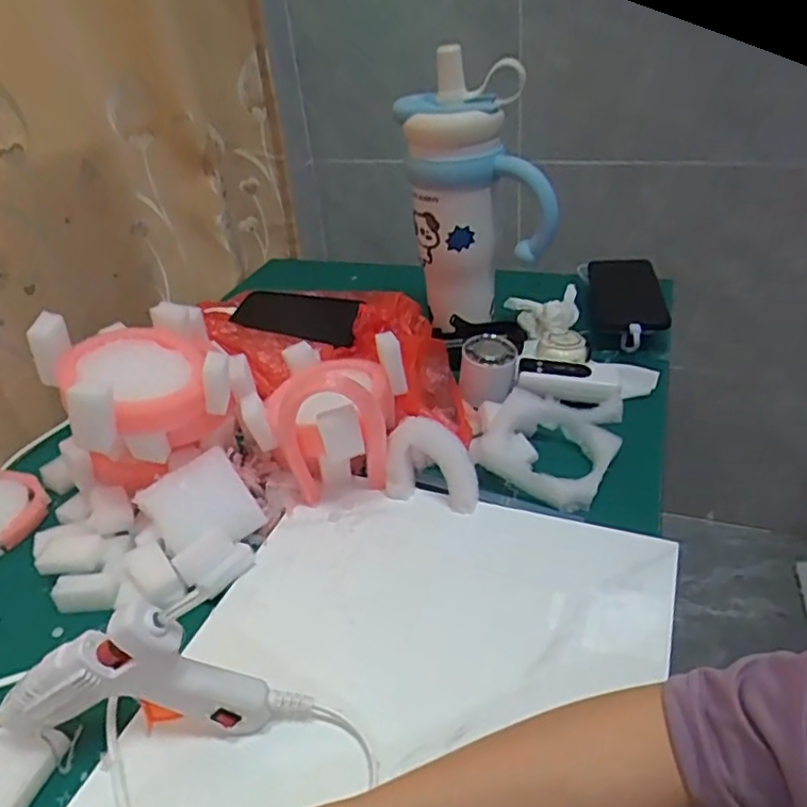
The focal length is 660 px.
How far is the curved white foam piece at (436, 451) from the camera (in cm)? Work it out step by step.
Edges: (401, 422), (471, 512)
True span ≈ 9.1 cm
Span in pixels = √((471 - 401)² + (512 - 422)²) = 114 px
Depth = focal length × true span / span in pixels = 660 × 9.1 / 114 = 52.7 cm
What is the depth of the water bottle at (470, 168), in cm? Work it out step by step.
Edges: (439, 47), (490, 320)
True span ≈ 29.2 cm
Span in pixels = √((490 - 439)² + (320 - 47)²) = 278 px
Depth = focal length × true span / span in pixels = 660 × 29.2 / 278 = 69.3 cm
